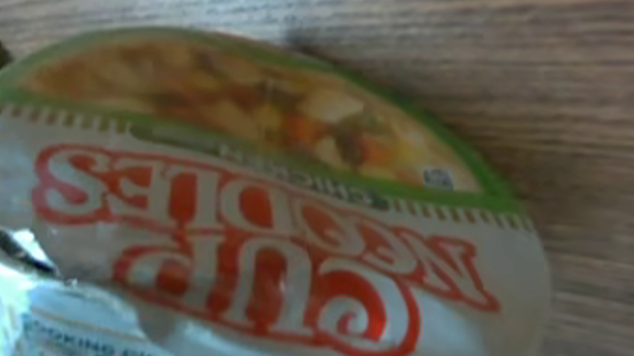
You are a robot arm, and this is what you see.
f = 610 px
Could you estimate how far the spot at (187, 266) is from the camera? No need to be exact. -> about 8 centimeters
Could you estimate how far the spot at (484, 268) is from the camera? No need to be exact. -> about 10 centimeters
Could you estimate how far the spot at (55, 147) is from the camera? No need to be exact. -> about 8 centimeters
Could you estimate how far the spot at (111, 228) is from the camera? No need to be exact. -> about 8 centimeters
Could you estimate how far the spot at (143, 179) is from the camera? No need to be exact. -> about 8 centimeters
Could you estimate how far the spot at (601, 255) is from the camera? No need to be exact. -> about 13 centimeters
